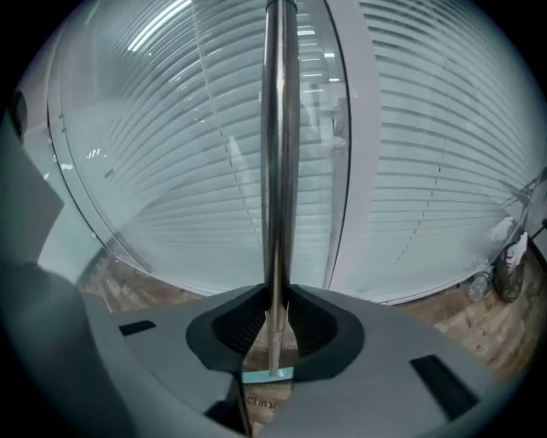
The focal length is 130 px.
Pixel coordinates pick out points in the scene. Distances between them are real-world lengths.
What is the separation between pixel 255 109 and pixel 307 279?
1.169ft

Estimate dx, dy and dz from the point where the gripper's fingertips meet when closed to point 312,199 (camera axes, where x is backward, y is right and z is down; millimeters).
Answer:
(-77, 61, -81)

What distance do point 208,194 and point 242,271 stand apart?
238 millimetres

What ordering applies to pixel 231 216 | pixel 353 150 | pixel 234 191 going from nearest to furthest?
1. pixel 353 150
2. pixel 234 191
3. pixel 231 216

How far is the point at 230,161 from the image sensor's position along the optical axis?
0.162m

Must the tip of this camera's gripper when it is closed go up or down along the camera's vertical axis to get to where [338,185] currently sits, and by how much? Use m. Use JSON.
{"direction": "up", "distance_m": 0.099}

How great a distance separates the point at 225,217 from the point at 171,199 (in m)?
0.131

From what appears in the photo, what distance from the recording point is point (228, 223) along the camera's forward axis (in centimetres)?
23.5

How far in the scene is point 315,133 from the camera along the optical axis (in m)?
0.132

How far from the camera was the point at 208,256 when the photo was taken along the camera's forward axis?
1.085 feet

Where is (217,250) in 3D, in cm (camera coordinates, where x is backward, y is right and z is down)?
(-30.1, -14.4, 7.8)

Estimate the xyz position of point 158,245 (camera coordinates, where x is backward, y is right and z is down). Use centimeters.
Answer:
(-37.2, -42.7, 9.6)

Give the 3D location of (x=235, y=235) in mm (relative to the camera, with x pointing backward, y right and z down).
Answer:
(-253, -81, 34)

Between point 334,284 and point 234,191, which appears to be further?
point 334,284

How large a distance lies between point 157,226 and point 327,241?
1.455ft

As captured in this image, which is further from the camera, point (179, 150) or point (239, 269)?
point (239, 269)

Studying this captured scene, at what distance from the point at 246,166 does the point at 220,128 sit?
59 millimetres

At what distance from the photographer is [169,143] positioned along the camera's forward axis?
0.500 ft

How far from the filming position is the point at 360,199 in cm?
17.0

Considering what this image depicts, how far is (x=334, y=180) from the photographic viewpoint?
0.526ft

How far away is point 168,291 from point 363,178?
923 millimetres

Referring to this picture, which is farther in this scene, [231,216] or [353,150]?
[231,216]

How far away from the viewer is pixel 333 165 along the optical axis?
0.150 metres

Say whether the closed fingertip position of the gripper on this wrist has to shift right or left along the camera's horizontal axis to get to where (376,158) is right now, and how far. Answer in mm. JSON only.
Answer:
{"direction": "right", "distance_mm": 136}

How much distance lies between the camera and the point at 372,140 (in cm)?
12.0

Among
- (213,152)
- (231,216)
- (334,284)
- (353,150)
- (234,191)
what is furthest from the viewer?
(334,284)

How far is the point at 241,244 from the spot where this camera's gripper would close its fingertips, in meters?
0.174
